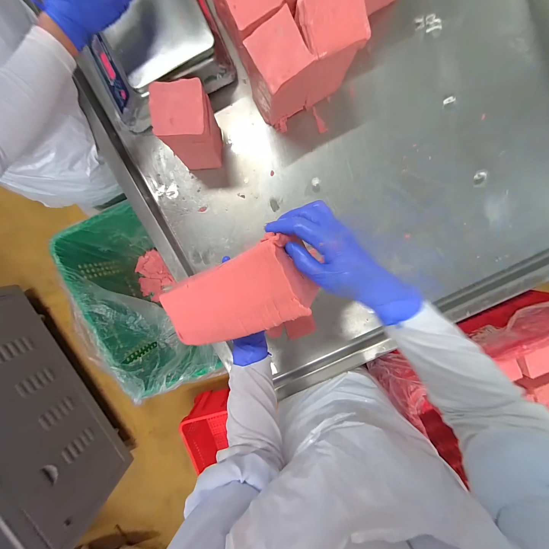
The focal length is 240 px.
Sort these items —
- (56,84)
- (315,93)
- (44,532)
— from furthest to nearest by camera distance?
(44,532) → (315,93) → (56,84)

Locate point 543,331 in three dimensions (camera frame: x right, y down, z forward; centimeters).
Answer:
(56.3, 12.0, 49.5)

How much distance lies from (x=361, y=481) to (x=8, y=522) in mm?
1649

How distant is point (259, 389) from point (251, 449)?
85 mm

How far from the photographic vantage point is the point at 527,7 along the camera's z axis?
51.9 centimetres

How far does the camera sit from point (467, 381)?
0.267 metres

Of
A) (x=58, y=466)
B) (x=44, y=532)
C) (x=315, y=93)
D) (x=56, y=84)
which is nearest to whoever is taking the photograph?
(x=56, y=84)

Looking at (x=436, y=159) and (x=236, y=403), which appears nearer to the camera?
(x=236, y=403)

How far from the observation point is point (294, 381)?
632 mm

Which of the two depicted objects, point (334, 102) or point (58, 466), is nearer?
point (334, 102)

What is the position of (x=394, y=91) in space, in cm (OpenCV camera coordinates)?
(27.7, -42.2, 54.4)

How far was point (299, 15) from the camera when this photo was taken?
1.285 ft

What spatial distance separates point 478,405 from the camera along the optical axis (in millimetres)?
269

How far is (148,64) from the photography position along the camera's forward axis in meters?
0.453

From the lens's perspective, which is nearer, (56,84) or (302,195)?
(56,84)

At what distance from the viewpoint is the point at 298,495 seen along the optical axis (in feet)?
0.731

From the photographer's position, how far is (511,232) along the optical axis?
589 mm

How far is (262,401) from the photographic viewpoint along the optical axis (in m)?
0.407

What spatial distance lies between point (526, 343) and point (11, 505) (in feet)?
6.360

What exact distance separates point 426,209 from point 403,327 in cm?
44.7

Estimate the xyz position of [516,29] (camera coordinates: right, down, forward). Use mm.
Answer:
(541, -548, 529)

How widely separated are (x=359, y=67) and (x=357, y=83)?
0.158 ft

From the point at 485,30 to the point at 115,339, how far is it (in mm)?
1226
